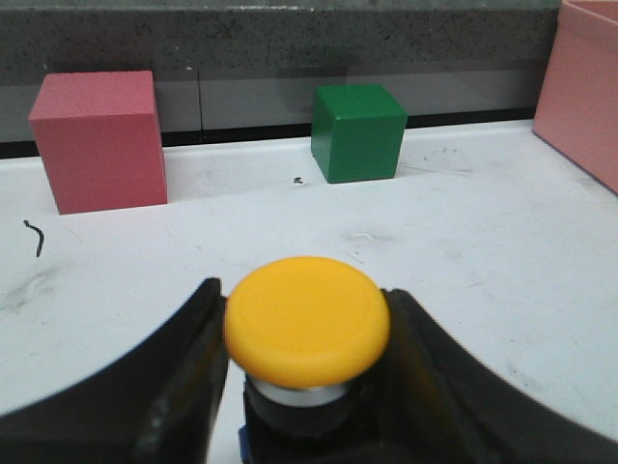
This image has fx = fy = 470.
In camera coordinates, the spot at pixel <150, 99> has a depth of 26 cm.
The segment joining the spot at pixel <380, 173> and the spot at pixel <545, 352> has a length of 15 cm.
The camera's distance to the spot at pixel <380, 173> comes out to 32 cm.
From the lens, the spot at pixel <545, 352> is about 21 cm away.
Looking through the camera, the spot at pixel <358, 100> is about 31 cm away.
The scene depth at the spot at pixel <32, 331> is 21 cm.
